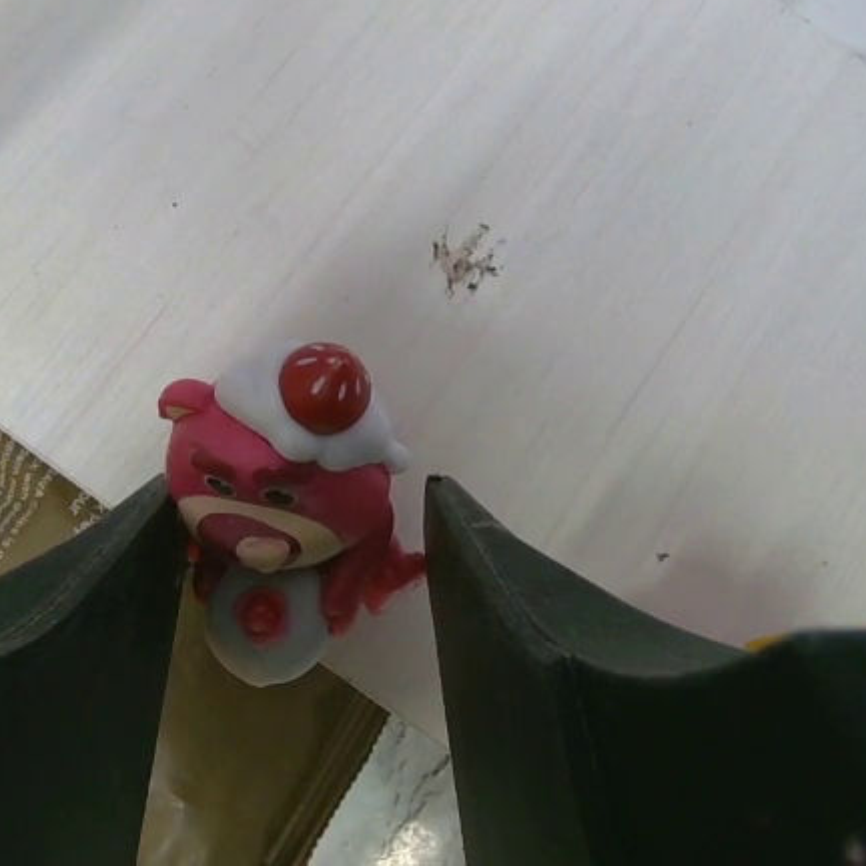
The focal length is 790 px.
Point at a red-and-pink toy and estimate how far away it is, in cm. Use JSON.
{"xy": [285, 454], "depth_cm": 12.1}
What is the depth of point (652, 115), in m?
0.191
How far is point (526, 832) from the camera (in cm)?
7.4
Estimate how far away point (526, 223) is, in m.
0.183
